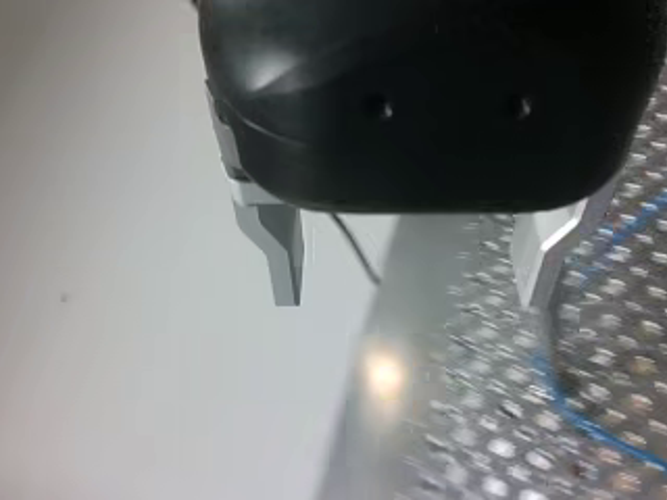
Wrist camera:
Ranking the spot at (597, 413) and the spot at (51, 213) by depth, the farther comes out as the spot at (51, 213).
Between the spot at (324, 284) and the spot at (386, 307), the distance is 45 mm.
The distance between the lens and the spot at (192, 236) is 452 mm.
The distance from the camera to the spot at (386, 307) comes out to 381 mm.
The depth of the spot at (244, 451) is 376 mm.
Comparing the spot at (324, 284) and the spot at (15, 190), the more distant object is the spot at (15, 190).
Straight-line distance, the spot at (51, 213) to the spot at (192, 236): 133 mm.
As the crow flies, the spot at (597, 413) to the spot at (244, 451) is 200 mm.
